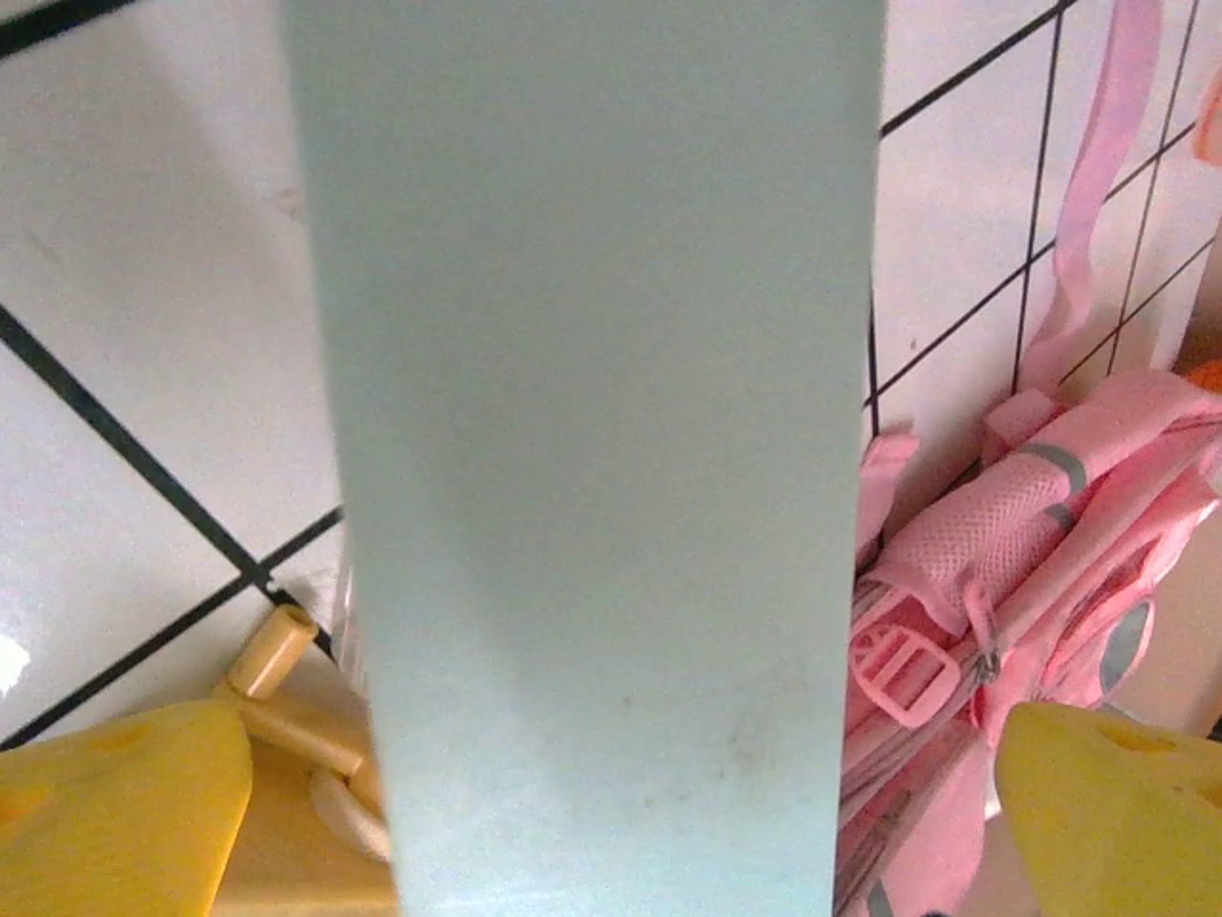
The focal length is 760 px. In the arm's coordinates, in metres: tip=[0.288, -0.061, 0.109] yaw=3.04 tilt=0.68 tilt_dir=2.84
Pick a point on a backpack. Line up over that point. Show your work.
Backpack: pixel (1012, 597)
Spot straight below the gripper: (325, 419)
Gap right in the image ≈ 0.245 m
Gap up in the image ≈ -0.145 m
Image right, in the arm's axes = (cos(yaw), sin(yaw)) = (cos(3.04), sin(3.04)) = (-0.995, 0.101)
Image up, in the arm's axes = (-sin(yaw), cos(yaw)) = (-0.101, -0.995)
Move = gap right × image right + gap up × image up = 0.245 × (-0.995, 0.101) + (-0.145) × (-0.101, -0.995) = (-0.229, 0.169) m
Goal = tip + move = (0.288, -0.061) + (-0.229, 0.169) = (0.059, 0.108) m
Length of the move = √((-0.229)² + 0.169²) = 0.285 m
Already lined up (within 0.02 m)? 0.285 ≥ 0.02, so no
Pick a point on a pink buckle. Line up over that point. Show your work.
Pink buckle: pixel (898, 663)
Spot straight below the gripper: (325, 419)
Gap right in the image ≈ 0.189 m
Gap up in the image ≈ -0.162 m
Image right, in the arm's axes = (cos(yaw), sin(yaw)) = (cos(3.04), sin(3.04)) = (-0.995, 0.101)
Image up, in the arm's axes = (-sin(yaw), cos(yaw)) = (-0.101, -0.995)
Move = gap right × image right + gap up × image up = 0.189 × (-0.995, 0.101) + (-0.162) × (-0.101, -0.995) = (-0.172, 0.180) m
Goal = tip + move = (0.288, -0.061) + (-0.172, 0.180) = (0.116, 0.119) m
Length of the move = √((-0.172)² + 0.180²) = 0.249 m
Already lined up (within 0.02 m)? 0.249 ≥ 0.02, so no
